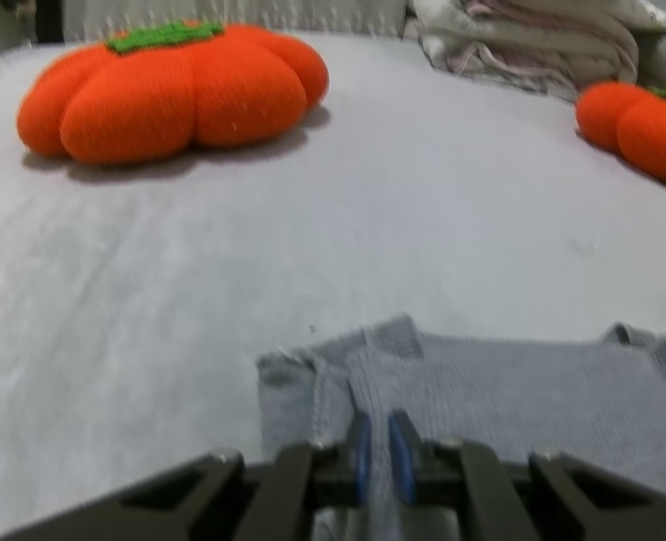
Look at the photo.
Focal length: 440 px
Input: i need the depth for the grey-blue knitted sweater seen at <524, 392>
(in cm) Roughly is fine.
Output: About 20 centimeters.
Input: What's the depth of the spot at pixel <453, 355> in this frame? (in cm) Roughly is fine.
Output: About 23 centimeters.
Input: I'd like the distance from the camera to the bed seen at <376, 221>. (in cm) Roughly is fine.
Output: About 34 centimeters.
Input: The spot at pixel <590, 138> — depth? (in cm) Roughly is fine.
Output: About 62 centimeters.
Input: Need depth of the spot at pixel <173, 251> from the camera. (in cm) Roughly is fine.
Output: About 29 centimeters.
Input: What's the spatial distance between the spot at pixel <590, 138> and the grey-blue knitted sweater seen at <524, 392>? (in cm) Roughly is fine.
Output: About 60 centimeters.
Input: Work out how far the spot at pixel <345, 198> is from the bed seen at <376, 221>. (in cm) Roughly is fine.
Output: About 4 centimeters.
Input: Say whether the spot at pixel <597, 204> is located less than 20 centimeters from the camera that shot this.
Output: No.
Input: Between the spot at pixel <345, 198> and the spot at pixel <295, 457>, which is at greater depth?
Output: The spot at pixel <345, 198>.
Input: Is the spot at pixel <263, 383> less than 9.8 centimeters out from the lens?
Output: No.
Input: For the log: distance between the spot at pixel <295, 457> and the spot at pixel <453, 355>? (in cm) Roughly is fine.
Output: About 15 centimeters.
